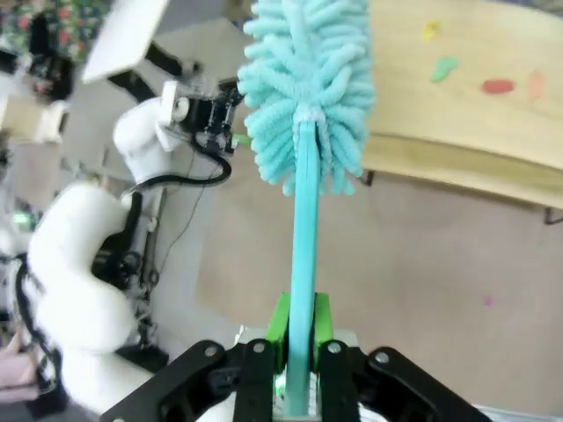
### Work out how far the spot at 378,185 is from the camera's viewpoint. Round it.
about 64 cm

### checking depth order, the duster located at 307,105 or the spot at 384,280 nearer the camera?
the duster located at 307,105

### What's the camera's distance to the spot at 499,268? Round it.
about 51 cm

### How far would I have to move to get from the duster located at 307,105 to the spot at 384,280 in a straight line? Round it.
about 56 cm

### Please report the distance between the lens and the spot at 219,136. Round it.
about 59 cm

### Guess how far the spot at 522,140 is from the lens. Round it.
about 24 cm

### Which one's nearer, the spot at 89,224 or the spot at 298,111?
the spot at 298,111

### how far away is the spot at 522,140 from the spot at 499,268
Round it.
about 37 cm

